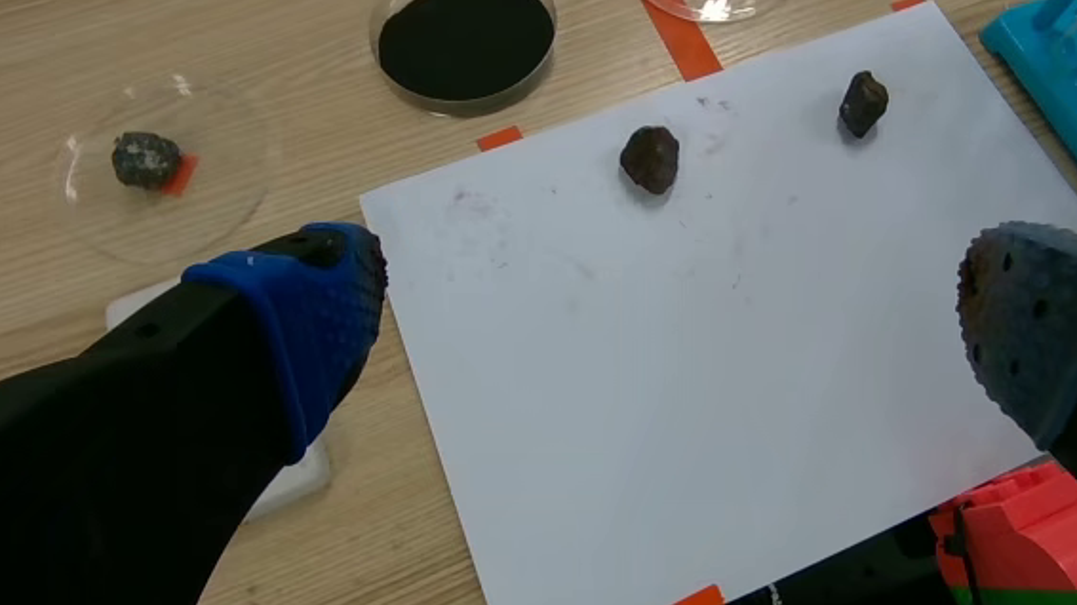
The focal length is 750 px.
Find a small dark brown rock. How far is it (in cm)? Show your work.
Location: (651, 151)
Endpoints: (639, 184), (666, 130)
Apparent span = √((666 − 639)² + (184 − 130)²) = 60 px
Real span ≈ 2.6 cm
Depth = focal length × real span ÷ apparent span = 750 × 2.6 ÷ 60 = 32.5 cm
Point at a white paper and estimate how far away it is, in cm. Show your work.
Location: (699, 389)
Endpoints: (679, 86), (840, 548)
Apparent span = √((840 − 679)² + (548 − 86)²) = 489 px
Real span ≈ 21.1 cm
Depth = focal length × real span ÷ apparent span = 750 × 21.1 ÷ 489 = 32.4 cm
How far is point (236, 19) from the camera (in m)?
0.367
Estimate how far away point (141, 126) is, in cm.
34.2
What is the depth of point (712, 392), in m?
0.297
